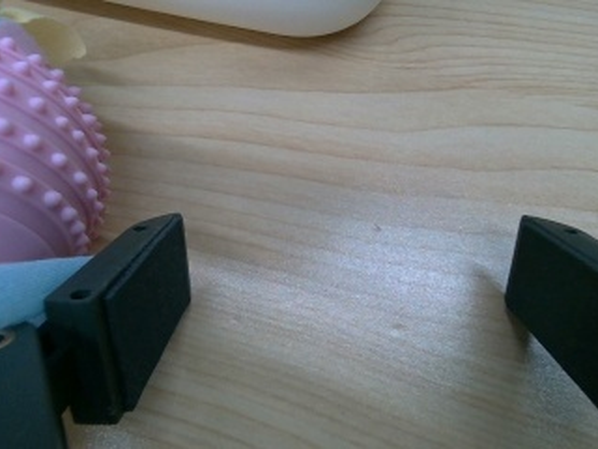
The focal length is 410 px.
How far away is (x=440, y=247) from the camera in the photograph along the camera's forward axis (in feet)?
0.343

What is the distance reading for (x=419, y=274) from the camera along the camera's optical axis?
0.333ft

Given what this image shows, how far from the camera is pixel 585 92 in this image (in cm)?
12.8

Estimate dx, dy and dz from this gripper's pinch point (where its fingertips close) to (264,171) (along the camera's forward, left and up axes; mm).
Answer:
(6, 23, 22)

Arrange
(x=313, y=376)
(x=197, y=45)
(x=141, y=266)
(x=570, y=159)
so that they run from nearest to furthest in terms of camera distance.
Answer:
(x=141, y=266) < (x=313, y=376) < (x=570, y=159) < (x=197, y=45)

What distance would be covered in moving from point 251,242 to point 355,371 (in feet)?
0.136

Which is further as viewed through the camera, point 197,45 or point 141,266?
point 197,45

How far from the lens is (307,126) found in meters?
0.125

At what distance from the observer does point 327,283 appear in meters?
0.102

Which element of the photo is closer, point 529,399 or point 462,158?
point 529,399

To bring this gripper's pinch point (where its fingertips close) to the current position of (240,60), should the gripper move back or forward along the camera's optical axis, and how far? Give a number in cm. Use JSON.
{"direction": "forward", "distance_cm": 2.7}

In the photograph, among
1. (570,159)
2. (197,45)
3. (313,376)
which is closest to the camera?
(313,376)

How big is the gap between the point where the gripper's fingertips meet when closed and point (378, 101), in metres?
0.050

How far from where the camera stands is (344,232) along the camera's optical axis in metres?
0.108

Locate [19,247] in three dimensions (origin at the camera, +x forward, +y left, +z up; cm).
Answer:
(7.0, 4.7, -0.4)

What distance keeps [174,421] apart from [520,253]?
0.267 ft

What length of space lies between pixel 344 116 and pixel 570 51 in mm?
86

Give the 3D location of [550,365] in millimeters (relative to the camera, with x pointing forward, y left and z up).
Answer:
(90, -57, -32)

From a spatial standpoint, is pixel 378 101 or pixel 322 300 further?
pixel 378 101

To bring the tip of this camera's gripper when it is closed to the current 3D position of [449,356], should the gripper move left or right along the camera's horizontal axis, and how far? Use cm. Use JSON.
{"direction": "right", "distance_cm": 2.1}

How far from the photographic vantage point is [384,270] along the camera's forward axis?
0.102m

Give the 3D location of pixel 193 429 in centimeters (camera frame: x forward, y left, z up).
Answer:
(8.8, 2.3, -4.4)

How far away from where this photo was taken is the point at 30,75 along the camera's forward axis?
0.261 feet

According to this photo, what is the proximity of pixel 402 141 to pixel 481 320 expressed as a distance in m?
0.056

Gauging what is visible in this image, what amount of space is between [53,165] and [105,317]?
0.033 meters

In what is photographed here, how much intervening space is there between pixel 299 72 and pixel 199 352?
93mm

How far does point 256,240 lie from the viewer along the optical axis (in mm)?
108
